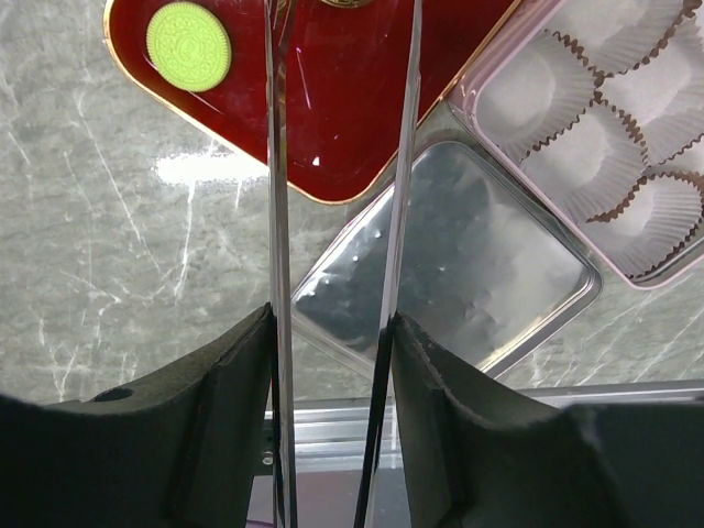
<question>Would a small pan to the left move the round green sandwich cookie closer to the edge of the picture?</question>
<answer>No.</answer>
<question>To group a napkin with the round green sandwich cookie, which side of the photo, left or right, should it be placed on?</question>
<answer>Left.</answer>
